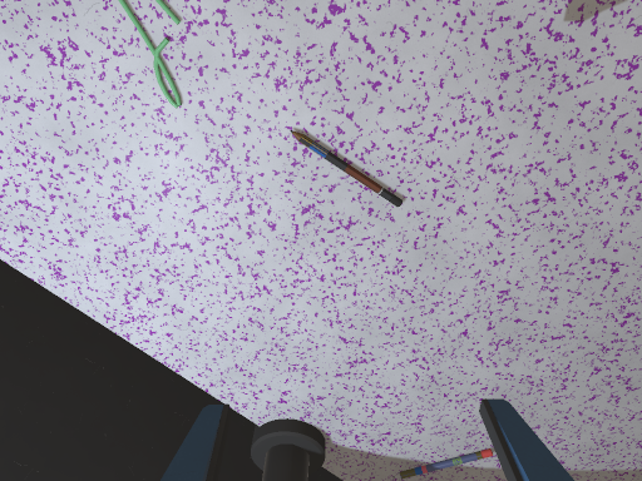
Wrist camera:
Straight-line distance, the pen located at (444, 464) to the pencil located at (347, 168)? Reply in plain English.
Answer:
Straight-line distance, the pen located at (444, 464) to the pencil located at (347, 168): 40.4 cm.
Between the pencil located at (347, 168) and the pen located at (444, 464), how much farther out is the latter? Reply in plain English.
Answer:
Compared with the pencil located at (347, 168), the pen located at (444, 464) is farther from the lens by 18.6 cm.
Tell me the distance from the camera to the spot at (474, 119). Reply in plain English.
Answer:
In camera coordinates, the spot at (474, 119) has a depth of 31.5 cm.
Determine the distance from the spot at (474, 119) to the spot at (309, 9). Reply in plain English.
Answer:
The distance from the spot at (474, 119) to the spot at (309, 9) is 14.4 cm.
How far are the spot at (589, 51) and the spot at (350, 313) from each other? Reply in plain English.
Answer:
Taking depth into account, the spot at (589, 51) and the spot at (350, 313) are 28.5 cm apart.
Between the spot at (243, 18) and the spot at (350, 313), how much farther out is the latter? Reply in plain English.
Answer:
The offset in depth of the spot at (350, 313) relative to the spot at (243, 18) is 12.5 cm.
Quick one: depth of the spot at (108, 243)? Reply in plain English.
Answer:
The spot at (108, 243) appears at a camera distance of 38.1 cm.
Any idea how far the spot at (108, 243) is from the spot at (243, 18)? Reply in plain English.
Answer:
The distance separating the spot at (108, 243) and the spot at (243, 18) is roughly 23.0 cm.
